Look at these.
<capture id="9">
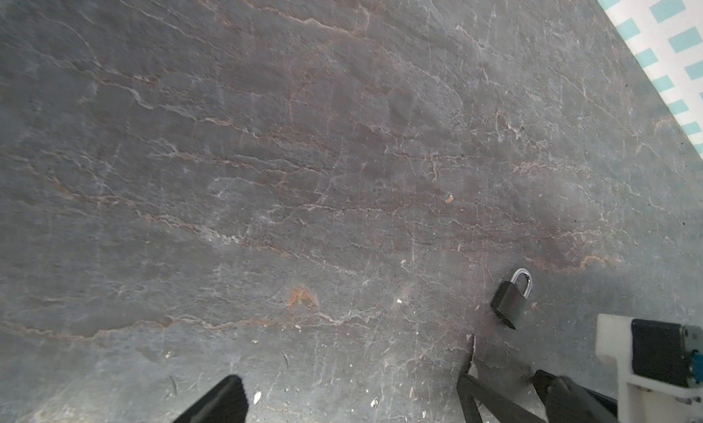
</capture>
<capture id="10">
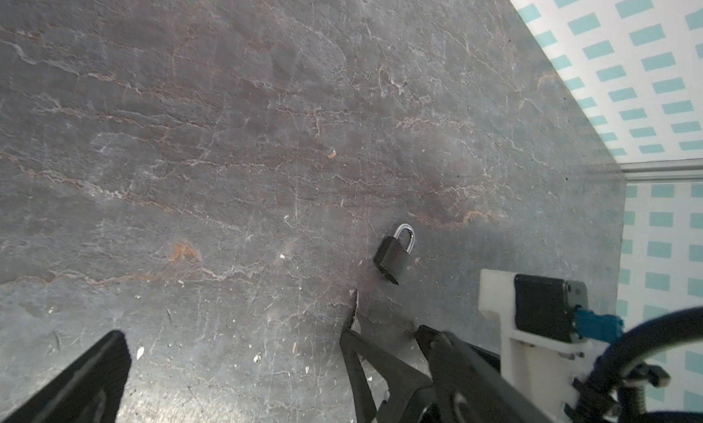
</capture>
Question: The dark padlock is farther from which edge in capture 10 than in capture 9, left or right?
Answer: right

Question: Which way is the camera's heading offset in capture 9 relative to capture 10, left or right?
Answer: left

